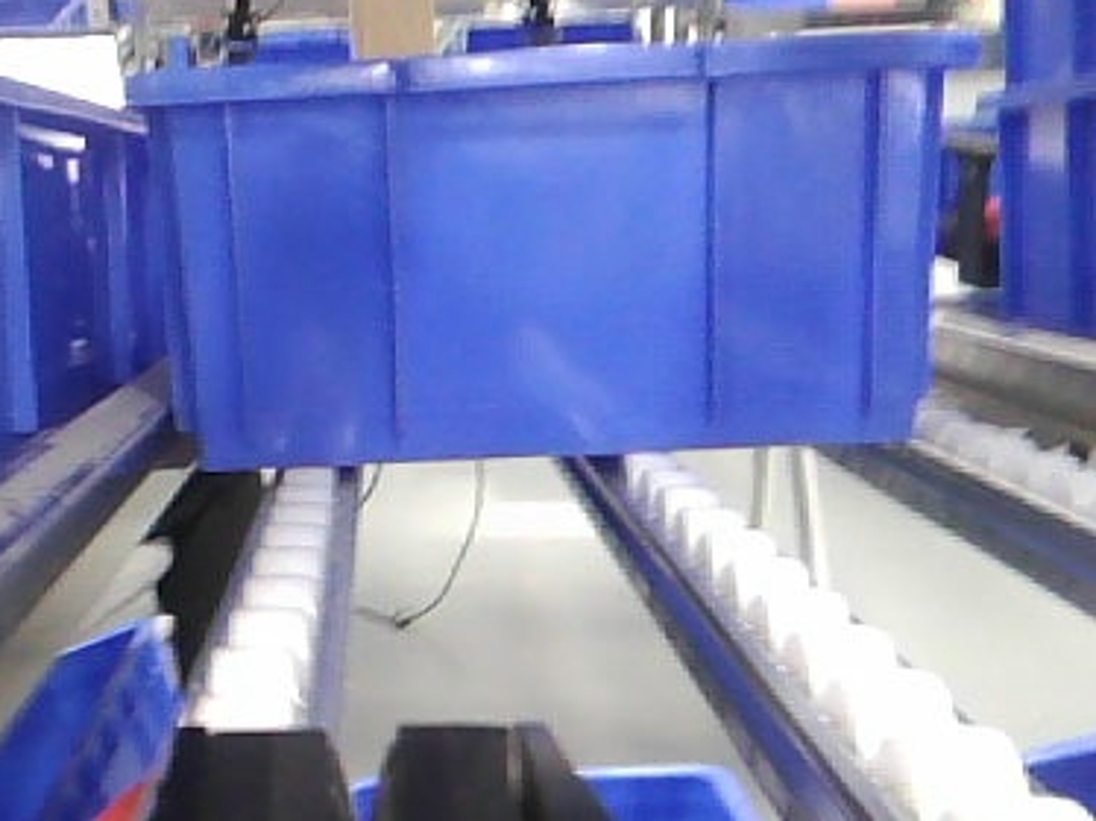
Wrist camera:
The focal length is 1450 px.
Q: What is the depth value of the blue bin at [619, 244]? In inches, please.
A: 24.5 in
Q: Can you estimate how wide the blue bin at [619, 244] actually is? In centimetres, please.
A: 17.7 cm
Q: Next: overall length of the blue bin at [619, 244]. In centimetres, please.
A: 33.0 cm
